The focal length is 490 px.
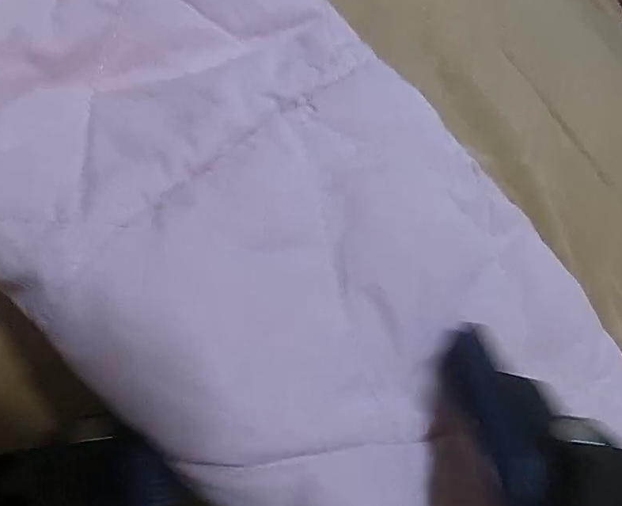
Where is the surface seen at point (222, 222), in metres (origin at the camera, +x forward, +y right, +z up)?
(0.114, -0.021, 0.007)

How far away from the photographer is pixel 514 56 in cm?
32.4

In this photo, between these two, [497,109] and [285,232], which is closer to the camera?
[285,232]

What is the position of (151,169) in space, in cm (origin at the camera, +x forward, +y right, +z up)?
(11.1, -3.8, 1.9)

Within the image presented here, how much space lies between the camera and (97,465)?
0.07 m

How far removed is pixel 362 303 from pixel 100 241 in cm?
6.6

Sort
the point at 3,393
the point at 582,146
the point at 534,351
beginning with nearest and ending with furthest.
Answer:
the point at 3,393 → the point at 534,351 → the point at 582,146

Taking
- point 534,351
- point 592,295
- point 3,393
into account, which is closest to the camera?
point 3,393

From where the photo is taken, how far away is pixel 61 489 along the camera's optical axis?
64 millimetres

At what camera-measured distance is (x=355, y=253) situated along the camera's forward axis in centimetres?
13.1

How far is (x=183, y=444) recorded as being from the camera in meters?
0.09

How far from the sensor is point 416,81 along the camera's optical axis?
0.23m

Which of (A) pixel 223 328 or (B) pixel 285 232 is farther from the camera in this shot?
(B) pixel 285 232

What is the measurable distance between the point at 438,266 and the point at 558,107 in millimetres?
271

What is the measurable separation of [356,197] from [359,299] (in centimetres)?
3.2

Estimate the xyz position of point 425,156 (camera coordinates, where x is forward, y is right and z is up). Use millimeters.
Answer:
(166, 40, 34)

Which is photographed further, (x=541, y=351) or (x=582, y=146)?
(x=582, y=146)

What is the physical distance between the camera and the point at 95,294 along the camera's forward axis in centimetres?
9.1

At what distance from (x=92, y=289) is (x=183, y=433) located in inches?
1.32

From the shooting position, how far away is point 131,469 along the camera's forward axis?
0.08 metres

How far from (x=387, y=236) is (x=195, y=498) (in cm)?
8.9

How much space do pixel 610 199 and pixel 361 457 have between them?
32.1cm

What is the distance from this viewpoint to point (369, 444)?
10.6 cm
